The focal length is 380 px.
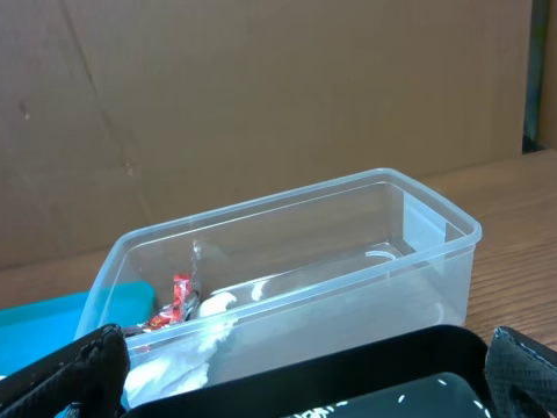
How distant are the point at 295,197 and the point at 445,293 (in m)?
0.20

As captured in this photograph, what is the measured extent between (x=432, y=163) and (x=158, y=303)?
0.49m

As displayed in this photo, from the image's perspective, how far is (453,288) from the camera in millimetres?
299

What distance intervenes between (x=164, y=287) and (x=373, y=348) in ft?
0.86

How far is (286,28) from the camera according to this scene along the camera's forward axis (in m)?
0.53

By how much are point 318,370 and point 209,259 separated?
0.21m

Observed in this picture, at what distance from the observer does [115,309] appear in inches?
13.20

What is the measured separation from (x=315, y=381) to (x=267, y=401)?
0.04m

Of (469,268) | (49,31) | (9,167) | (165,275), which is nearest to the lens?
(469,268)

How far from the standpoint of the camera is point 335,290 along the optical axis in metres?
0.27

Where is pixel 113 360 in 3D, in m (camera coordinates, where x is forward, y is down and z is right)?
(0.092, 0.036, -0.039)

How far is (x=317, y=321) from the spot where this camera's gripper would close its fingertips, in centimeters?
19.2

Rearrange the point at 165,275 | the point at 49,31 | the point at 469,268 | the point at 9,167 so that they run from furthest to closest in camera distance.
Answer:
the point at 9,167 → the point at 49,31 → the point at 165,275 → the point at 469,268

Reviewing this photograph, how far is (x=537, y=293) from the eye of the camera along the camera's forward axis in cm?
34.0

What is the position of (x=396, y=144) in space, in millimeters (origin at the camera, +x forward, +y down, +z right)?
(615, -107, 197)

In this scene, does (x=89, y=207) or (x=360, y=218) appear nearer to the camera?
(x=360, y=218)

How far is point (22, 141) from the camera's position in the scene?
0.55m

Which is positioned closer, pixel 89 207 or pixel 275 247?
pixel 275 247

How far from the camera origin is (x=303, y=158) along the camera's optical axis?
0.61m

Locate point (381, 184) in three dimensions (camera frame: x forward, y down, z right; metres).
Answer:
(0.433, -0.029, 0.121)

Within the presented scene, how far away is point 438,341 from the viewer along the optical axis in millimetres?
274

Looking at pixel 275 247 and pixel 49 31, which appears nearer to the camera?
pixel 275 247

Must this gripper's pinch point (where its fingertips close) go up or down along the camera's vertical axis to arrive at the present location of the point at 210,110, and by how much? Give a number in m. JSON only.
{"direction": "up", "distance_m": 0.179}

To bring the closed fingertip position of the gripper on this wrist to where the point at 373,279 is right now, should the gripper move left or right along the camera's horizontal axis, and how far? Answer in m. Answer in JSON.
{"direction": "right", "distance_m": 0.063}

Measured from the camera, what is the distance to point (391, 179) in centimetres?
42.5

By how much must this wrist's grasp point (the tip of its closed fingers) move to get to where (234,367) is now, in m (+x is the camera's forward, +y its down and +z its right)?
(0.189, 0.084, -0.039)

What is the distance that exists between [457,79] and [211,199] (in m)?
0.44
